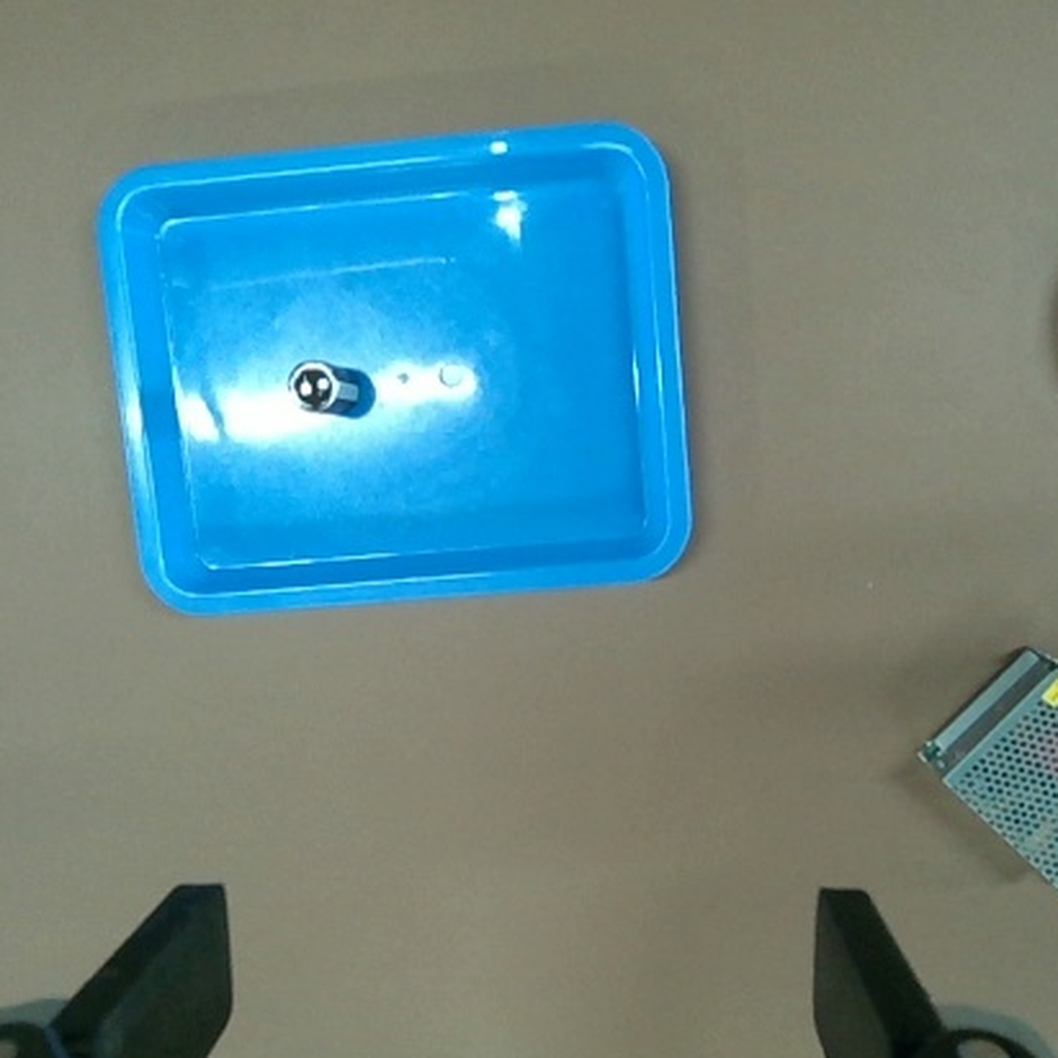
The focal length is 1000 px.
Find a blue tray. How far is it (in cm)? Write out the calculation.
Position in the image: (477, 284)
Opposite edges: (120, 395), (677, 346)
Apparent span = √((677 - 120)² + (395 - 346)²) = 559 px
Real span ≈ 33.2 cm
Depth = focal length × real span / apparent span = 1000 × 33.2 / 559 = 59.4 cm
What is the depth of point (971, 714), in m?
0.622
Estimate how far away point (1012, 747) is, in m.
0.598
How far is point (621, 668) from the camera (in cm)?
63.3
